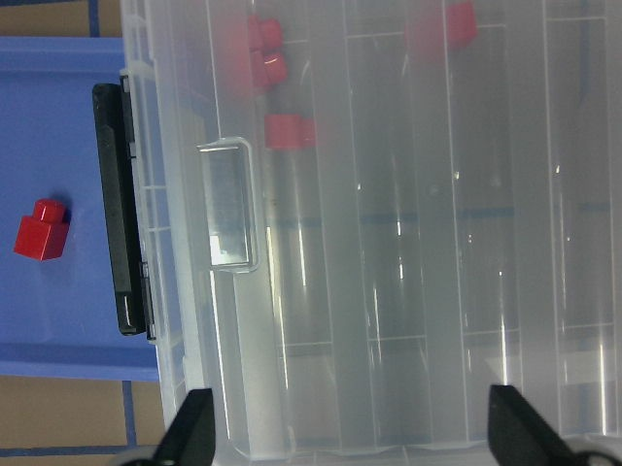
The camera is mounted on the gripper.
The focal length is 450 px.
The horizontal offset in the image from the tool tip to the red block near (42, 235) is 0.28m left.
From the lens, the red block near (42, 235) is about 0.44m away.
